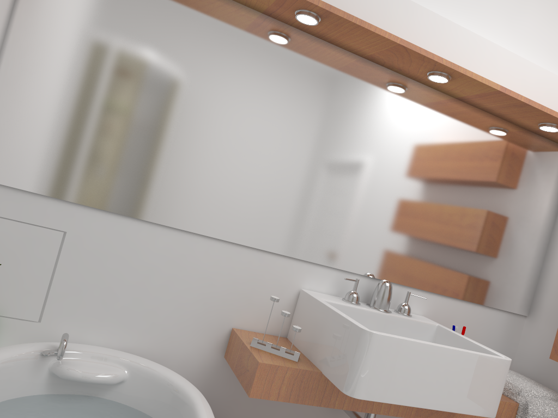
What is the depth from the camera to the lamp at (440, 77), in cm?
198.0
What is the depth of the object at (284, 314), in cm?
177.9
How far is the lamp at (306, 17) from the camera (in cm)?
176.3
